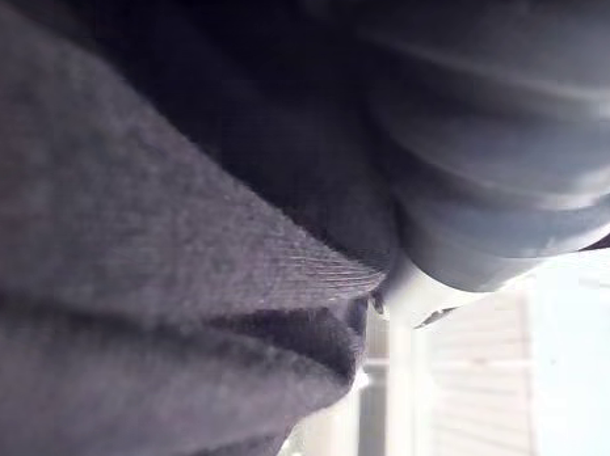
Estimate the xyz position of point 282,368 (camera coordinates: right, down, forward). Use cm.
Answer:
(-0.4, 2.4, 6.8)

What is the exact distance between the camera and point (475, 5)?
0.05m

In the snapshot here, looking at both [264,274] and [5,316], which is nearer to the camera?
[5,316]

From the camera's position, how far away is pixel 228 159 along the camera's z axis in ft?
0.21

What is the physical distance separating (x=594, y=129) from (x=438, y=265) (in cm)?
3.2

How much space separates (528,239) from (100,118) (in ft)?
0.21

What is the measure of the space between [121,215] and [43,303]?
0.01m

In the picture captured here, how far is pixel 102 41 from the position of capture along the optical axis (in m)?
0.05

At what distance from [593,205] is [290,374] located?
58 mm

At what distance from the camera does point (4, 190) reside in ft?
0.12

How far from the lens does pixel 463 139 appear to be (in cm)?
6.0

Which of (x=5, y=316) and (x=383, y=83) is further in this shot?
(x=383, y=83)

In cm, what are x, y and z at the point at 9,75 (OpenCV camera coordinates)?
(-2.8, -1.4, 3.9)

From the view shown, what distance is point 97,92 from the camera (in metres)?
0.04

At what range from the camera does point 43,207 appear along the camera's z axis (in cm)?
4.0

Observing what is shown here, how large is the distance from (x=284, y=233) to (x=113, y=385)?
0.03m

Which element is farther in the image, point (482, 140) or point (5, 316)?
point (482, 140)

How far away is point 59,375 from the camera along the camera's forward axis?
0.04m

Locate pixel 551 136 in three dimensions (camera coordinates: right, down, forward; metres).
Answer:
(0.035, -0.013, 0.055)

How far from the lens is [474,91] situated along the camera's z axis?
5.4cm

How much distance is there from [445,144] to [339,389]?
0.164ft
